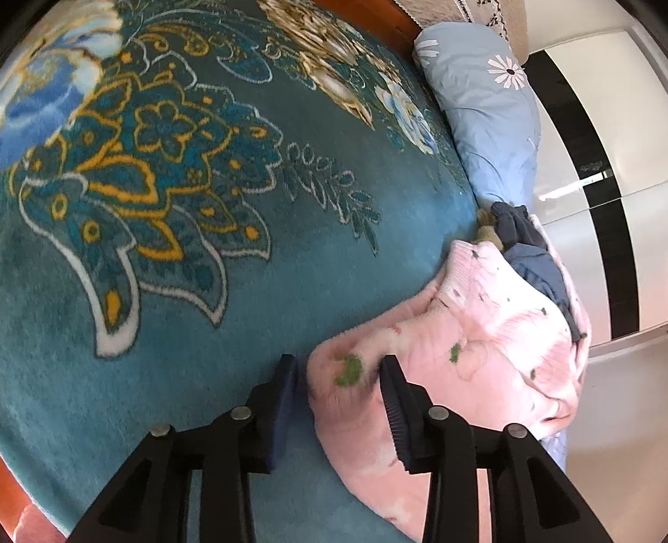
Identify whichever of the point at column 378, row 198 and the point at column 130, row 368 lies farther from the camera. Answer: Measured from the camera, the farther of the point at column 378, row 198 and the point at column 130, row 368 is the point at column 378, row 198.
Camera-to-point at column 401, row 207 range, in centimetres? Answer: The depth at the point at column 401, row 207 is 25.5 centimeters.
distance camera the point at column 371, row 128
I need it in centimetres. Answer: From the lens, the point at column 371, row 128 is about 27.9 centimeters away.
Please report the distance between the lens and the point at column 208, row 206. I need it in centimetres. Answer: Relative to the camera, the point at column 208, row 206 sits at a depth of 11.1 centimeters.
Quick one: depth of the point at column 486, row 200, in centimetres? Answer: The z-distance from the camera to the point at column 486, row 200 is 56.9 centimeters.
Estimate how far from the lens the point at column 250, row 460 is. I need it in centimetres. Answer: The point at column 250, row 460 lies at roughly 5.8 centimeters from the camera.
